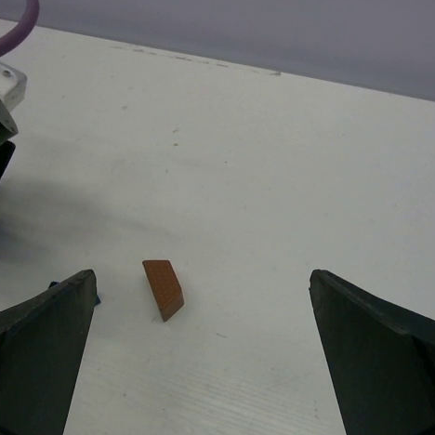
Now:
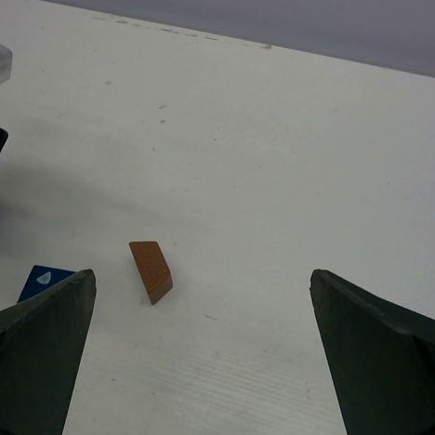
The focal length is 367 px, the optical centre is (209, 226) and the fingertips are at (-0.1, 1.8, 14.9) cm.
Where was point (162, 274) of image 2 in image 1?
[173, 292]
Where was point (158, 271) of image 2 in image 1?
[170, 289]
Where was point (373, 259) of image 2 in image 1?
[380, 279]
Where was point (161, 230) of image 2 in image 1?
[173, 249]
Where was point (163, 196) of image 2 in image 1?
[175, 216]
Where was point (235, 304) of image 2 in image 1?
[245, 322]
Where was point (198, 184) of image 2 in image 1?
[209, 205]
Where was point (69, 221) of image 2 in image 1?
[83, 239]
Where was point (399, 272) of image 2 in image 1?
[405, 293]
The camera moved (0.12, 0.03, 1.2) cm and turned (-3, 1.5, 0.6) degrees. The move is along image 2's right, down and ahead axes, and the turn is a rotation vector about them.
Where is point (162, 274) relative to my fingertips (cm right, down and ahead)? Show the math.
In image 1: (173, 292)
Lens distortion: small
With the camera's turn undone = (173, 292) rotated by (3, -1.5, -0.6) degrees = (164, 273)
Disparity in x = 164 − 162 = 2 px, too small to triangulate
Estimated depth ≈ 30.3 cm
Right of the camera = (x − centre x) × depth ÷ focal length = (162 − 209) × 30.3 ÷ 367 = -3.9 cm
Down from the camera = (y − centre y) × depth ÷ focal length = (274 − 226) × 30.3 ÷ 367 = 4.0 cm
Offset = (right, down, depth) − fingertips = (-3.9, 4.0, 30.3) − (-0.1, 1.8, 14.9) = (-3.8, 2.2, 15.4) cm
Would closing now pinch that exact spot? no
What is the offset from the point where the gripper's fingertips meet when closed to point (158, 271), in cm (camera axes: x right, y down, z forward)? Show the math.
In image 1: (170, 289)
Lens distortion: small
With the camera's turn undone = (170, 289) rotated by (3, -1.5, -0.6) degrees = (161, 270)
Disparity in x = 161 − 158 = 3 px, too small to triangulate
Estimated depth ≈ 30.5 cm
Right of the camera = (x − centre x) × depth ÷ focal length = (158 − 209) × 30.5 ÷ 367 = -4.2 cm
Down from the camera = (y − centre y) × depth ÷ focal length = (271 − 226) × 30.5 ÷ 367 = 3.7 cm
Offset = (right, down, depth) − fingertips = (-4.2, 3.7, 30.5) − (-0.1, 1.8, 14.9) = (-4.1, 1.9, 15.6) cm
Would closing now pinch that exact spot? no
